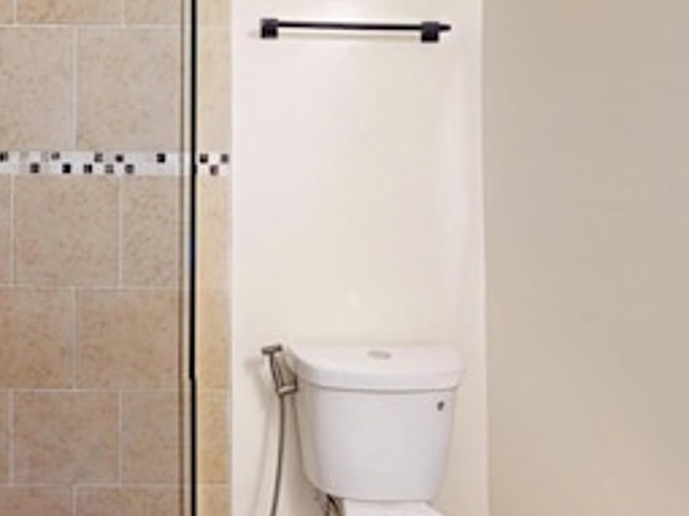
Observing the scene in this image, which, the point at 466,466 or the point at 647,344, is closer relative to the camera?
the point at 647,344

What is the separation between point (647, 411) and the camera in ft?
5.36

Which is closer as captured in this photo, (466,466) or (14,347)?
(14,347)

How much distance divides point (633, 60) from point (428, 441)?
92 centimetres

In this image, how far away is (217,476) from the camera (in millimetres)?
2012

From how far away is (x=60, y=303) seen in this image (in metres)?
1.77

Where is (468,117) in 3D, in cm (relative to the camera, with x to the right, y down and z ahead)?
(31, -37, 223)

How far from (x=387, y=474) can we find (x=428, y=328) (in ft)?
1.54

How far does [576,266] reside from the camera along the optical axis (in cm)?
186

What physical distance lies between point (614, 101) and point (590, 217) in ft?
0.80

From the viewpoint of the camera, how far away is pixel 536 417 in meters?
2.00

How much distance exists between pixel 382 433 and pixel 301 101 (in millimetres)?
894

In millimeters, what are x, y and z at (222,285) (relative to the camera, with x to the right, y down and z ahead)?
(-335, 74, 2036)

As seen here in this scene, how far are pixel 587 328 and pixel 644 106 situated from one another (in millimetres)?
470

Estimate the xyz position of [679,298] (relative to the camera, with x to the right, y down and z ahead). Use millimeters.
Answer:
(587, 82, 1570)

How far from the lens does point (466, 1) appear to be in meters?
2.23

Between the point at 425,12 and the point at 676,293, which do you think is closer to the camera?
the point at 676,293

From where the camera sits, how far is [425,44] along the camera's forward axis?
2188 millimetres

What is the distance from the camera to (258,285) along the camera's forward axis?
2.06 meters

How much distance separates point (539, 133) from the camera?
2009mm

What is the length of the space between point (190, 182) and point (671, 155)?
93 centimetres
